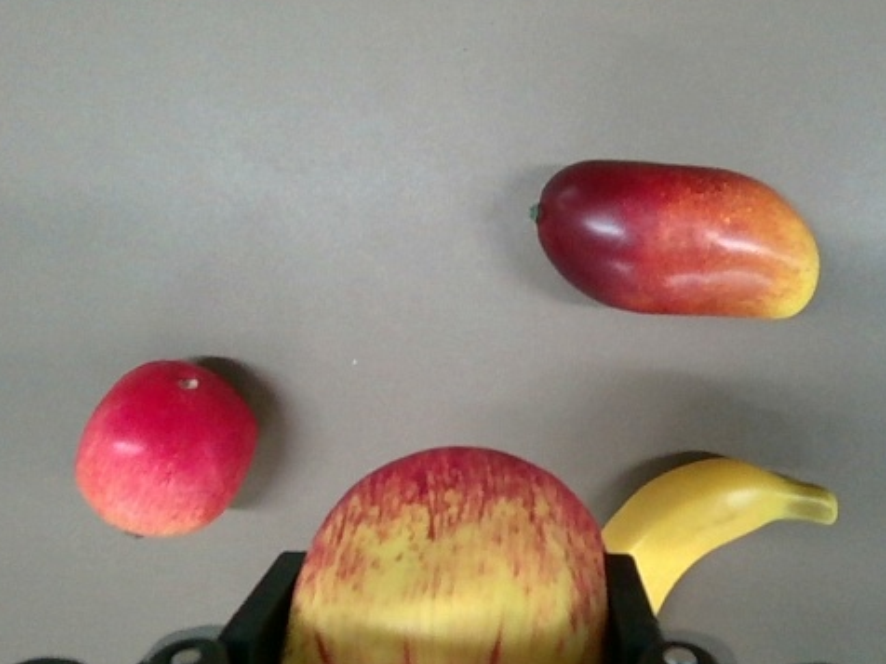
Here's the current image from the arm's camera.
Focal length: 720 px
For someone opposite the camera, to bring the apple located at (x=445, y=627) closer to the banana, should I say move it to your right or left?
left
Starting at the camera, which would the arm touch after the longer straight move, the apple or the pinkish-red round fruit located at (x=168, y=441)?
the pinkish-red round fruit
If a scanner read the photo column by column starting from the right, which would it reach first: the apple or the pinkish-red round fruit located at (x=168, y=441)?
the apple
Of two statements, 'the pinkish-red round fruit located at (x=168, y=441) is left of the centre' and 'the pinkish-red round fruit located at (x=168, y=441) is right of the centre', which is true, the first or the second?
the first
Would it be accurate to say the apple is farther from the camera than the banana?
no
